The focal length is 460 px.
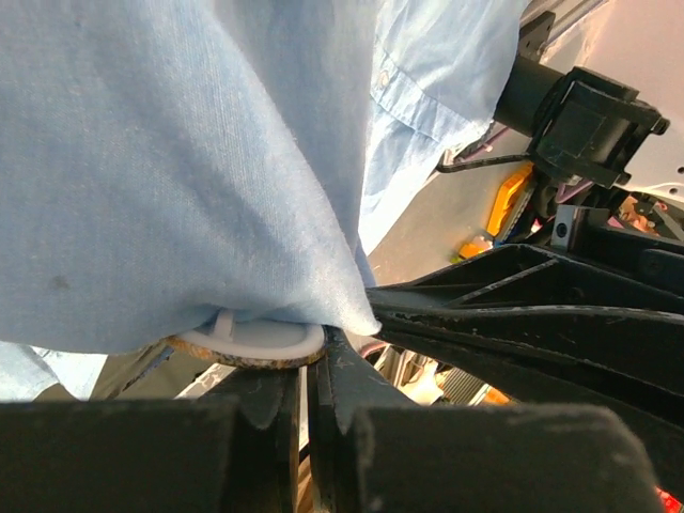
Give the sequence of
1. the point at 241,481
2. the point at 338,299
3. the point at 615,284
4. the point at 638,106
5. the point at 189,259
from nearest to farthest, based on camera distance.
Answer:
1. the point at 241,481
2. the point at 189,259
3. the point at 338,299
4. the point at 615,284
5. the point at 638,106

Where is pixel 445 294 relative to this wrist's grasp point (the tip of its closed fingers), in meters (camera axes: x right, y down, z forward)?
(0.049, -0.006, 0.026)

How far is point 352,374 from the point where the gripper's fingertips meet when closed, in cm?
6.1

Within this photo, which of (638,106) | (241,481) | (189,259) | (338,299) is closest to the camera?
(241,481)

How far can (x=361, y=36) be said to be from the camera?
0.535 feet

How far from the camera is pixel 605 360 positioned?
0.438ft

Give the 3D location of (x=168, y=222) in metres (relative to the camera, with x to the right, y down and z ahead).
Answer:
(-0.038, -0.007, 0.099)

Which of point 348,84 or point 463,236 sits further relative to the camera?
point 463,236

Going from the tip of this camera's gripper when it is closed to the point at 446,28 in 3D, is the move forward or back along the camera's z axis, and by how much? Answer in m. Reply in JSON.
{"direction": "forward", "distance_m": 0.201}

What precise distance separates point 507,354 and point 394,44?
0.813 ft

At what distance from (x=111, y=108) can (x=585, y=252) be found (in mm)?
172

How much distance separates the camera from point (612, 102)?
38.2 centimetres

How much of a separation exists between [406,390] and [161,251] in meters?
0.991

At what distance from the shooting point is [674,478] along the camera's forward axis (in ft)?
0.405

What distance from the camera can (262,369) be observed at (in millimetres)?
91

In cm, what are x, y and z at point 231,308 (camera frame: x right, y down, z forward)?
(-2.7, 1.3, 11.0)

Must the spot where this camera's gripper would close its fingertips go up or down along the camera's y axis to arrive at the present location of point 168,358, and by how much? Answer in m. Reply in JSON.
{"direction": "down", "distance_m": 0.054}

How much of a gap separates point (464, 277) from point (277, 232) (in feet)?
0.328

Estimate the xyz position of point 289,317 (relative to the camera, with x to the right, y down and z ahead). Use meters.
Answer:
(-0.014, 0.016, 0.118)

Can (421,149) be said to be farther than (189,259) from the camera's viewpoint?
Yes

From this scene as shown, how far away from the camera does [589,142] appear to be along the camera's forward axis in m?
0.395

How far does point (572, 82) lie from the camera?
0.406 metres

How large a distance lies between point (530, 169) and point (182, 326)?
2.458ft

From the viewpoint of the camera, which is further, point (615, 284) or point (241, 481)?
point (615, 284)

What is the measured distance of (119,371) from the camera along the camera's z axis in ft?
0.967

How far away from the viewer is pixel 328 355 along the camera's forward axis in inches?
3.91
